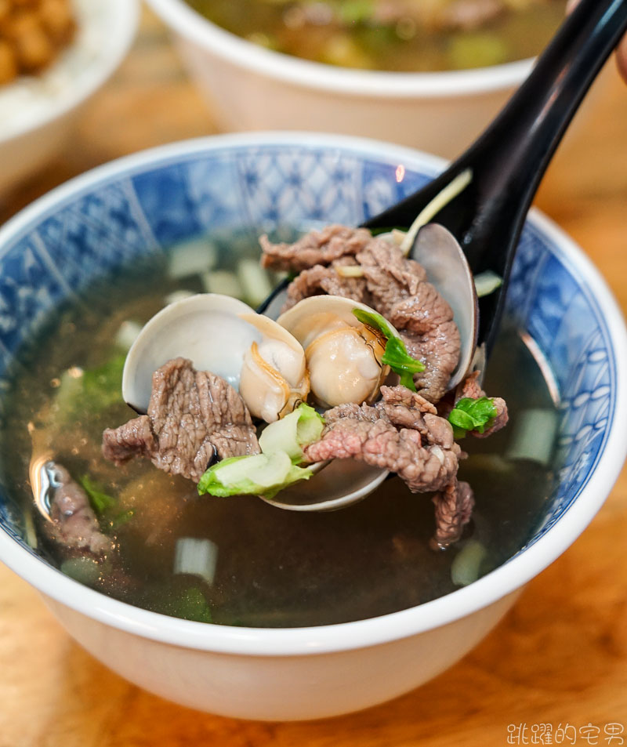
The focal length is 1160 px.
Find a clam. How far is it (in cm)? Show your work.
Location: (221, 353)
Edges: (136, 339), (304, 367)
Span in the image = sqrt((304 - 136)**2 + (367 - 339)**2) = 170 px
Physical span ~ 3.7 cm
Depth = focal length * physical span / span in the image = 1160 * 3.7 / 170 = 25.2 cm
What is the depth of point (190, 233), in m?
0.313
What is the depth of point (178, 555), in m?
0.247
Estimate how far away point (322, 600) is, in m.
0.240
